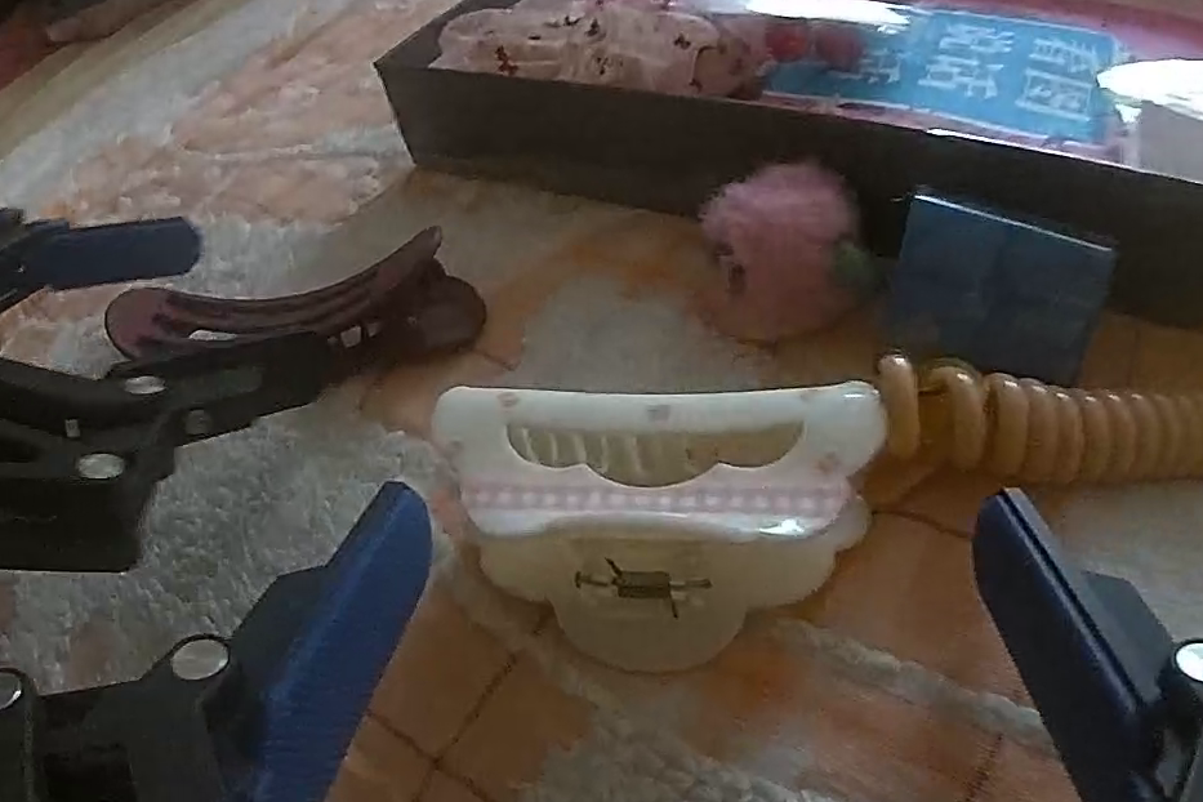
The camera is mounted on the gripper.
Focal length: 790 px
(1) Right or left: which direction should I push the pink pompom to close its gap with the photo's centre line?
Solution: left
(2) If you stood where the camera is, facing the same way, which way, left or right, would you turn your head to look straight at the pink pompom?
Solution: right
